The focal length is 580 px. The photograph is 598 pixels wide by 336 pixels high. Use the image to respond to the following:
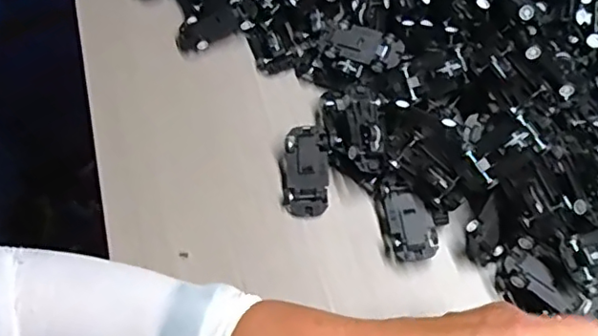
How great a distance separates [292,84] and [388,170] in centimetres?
11.2

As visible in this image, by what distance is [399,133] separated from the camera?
401 millimetres

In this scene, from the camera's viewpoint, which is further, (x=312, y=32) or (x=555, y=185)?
(x=312, y=32)

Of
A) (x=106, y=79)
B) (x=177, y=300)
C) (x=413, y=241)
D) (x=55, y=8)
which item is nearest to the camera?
(x=177, y=300)

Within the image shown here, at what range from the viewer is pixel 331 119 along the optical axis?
1.415 ft

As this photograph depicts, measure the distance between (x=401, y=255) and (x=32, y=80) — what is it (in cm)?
99.6

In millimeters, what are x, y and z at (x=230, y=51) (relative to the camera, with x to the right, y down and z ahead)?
(-56, -97, 484)

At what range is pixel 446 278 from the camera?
0.388 meters

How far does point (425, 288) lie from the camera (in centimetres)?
38.6

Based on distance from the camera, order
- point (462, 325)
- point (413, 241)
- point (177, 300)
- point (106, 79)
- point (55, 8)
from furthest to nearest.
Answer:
point (55, 8)
point (106, 79)
point (413, 241)
point (177, 300)
point (462, 325)

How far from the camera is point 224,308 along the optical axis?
1.048ft

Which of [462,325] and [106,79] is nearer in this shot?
[462,325]

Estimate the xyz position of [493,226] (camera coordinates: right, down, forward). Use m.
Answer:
(0.129, 0.039, 0.379)

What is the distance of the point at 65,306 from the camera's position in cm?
33.4

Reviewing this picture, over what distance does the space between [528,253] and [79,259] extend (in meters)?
0.281

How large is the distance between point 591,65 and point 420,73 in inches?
5.07

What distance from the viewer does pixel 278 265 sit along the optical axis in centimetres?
40.0

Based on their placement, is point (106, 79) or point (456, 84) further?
point (106, 79)

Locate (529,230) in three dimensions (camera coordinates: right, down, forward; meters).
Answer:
(0.147, 0.040, 0.364)

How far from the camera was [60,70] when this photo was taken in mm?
1143

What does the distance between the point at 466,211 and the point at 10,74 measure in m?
1.022

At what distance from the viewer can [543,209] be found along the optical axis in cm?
35.5

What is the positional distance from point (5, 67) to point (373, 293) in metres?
0.996
